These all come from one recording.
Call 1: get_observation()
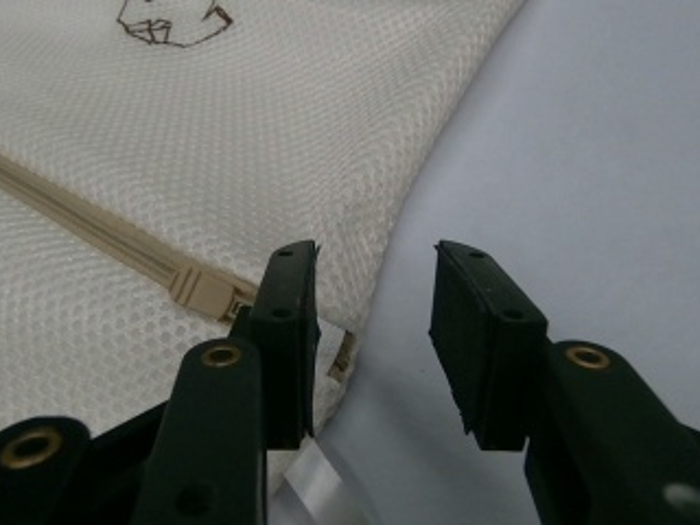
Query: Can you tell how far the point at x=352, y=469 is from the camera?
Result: 12 cm
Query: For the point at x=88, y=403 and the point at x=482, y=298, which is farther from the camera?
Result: The point at x=88, y=403
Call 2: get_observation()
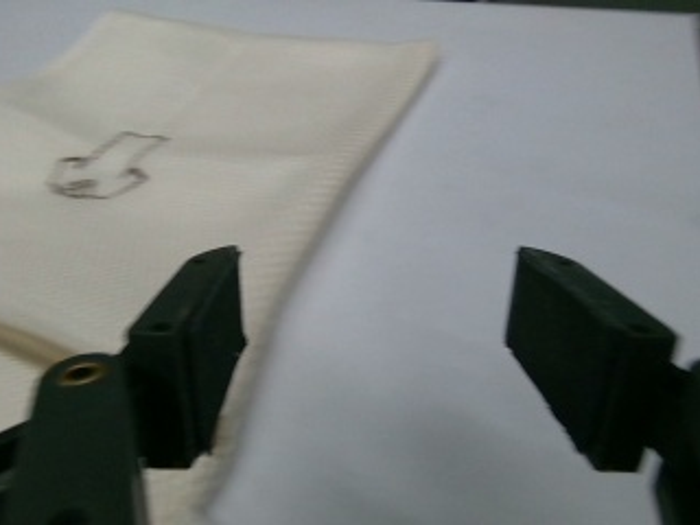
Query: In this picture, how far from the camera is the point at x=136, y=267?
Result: 21 cm
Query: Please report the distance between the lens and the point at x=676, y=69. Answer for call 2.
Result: 31 cm
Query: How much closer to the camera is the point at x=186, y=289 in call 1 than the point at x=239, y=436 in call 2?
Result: 4 cm
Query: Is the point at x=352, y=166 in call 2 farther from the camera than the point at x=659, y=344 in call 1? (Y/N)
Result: Y
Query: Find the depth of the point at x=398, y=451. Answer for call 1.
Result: 12 cm
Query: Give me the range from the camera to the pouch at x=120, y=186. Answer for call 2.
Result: 25 cm
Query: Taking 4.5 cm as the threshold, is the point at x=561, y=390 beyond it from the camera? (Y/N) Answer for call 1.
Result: Y
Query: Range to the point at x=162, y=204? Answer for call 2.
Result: 24 cm
